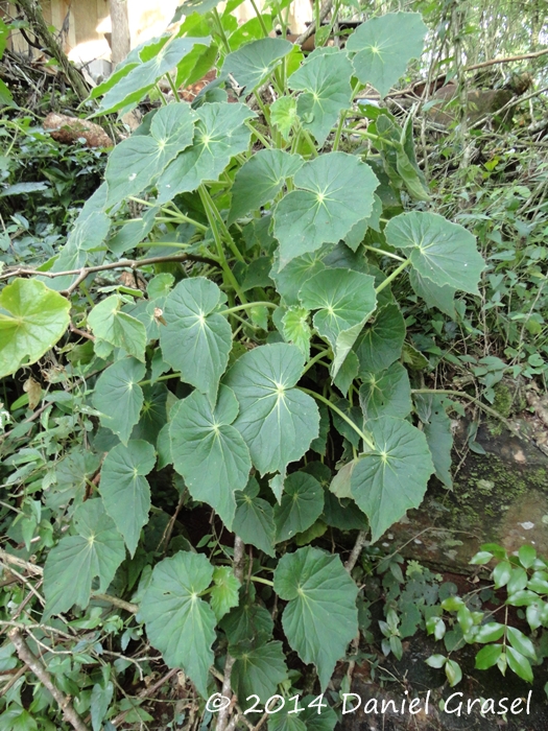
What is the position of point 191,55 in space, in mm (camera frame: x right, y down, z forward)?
(-201, -753, 1077)

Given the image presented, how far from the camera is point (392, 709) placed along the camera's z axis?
1.00m

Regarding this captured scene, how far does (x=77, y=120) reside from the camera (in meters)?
1.98

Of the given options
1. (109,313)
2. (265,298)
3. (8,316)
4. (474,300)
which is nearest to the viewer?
(8,316)

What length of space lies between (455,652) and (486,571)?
210mm

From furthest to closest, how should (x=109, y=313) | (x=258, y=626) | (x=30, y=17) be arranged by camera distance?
(x=30, y=17) → (x=258, y=626) → (x=109, y=313)

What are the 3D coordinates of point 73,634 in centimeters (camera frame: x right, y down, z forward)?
(-46, 62, 101)

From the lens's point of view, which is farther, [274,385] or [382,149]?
[382,149]

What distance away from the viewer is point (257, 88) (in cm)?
97

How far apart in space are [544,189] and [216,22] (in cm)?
126

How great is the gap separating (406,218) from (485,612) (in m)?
0.93

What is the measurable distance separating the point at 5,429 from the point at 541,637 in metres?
1.43

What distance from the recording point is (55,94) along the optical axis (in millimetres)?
2250

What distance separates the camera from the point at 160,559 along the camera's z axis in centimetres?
106

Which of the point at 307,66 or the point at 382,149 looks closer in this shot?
the point at 307,66

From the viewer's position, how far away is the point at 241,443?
771 millimetres

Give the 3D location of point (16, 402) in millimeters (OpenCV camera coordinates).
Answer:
(-711, 102, 1221)

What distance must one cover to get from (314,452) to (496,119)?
1.89 m

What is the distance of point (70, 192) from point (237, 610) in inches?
68.8

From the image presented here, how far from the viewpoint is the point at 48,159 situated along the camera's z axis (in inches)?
73.0

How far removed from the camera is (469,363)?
4.66 ft

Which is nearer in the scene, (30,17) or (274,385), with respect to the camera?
(274,385)

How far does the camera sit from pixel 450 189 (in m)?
1.70
